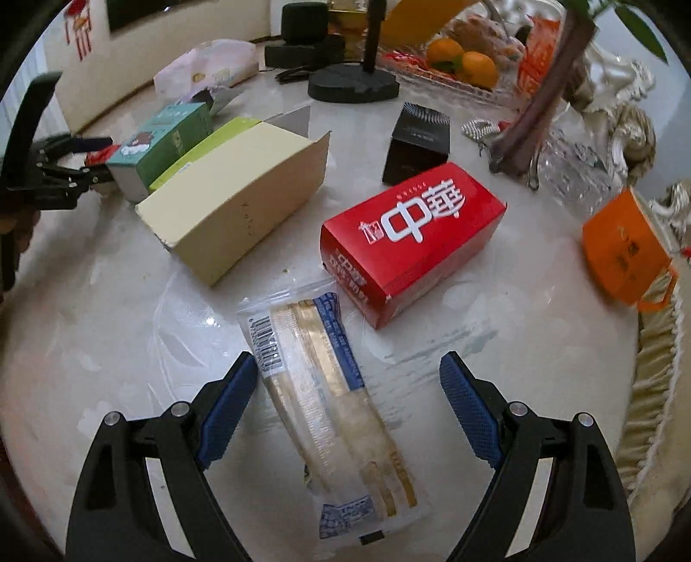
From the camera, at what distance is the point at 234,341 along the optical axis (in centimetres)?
12.0

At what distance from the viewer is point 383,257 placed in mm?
108

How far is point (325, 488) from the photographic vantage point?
88mm

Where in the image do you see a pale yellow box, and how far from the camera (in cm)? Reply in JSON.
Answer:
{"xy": [242, 203], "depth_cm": 11.3}

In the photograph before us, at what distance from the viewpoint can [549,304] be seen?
5.78 inches

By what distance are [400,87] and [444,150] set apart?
0.228m

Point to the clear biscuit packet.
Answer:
[328,402]

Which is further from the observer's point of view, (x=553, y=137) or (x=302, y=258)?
(x=553, y=137)

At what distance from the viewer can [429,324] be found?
0.134 m

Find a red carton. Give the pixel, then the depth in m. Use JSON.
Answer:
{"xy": [410, 238], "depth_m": 0.114}

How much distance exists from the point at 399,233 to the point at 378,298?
0.031 metres

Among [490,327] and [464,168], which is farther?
[464,168]

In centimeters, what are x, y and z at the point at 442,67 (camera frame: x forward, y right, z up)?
(31.2, 15.5, 36.0)

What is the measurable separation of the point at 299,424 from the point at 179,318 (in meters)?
0.084

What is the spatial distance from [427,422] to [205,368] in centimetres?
11.0

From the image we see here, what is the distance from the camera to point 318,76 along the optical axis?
0.245m

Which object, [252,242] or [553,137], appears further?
[553,137]

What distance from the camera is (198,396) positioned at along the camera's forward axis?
0.075 meters

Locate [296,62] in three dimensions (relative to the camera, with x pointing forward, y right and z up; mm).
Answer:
(293, -81, 337)

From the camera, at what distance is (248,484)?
8.8cm
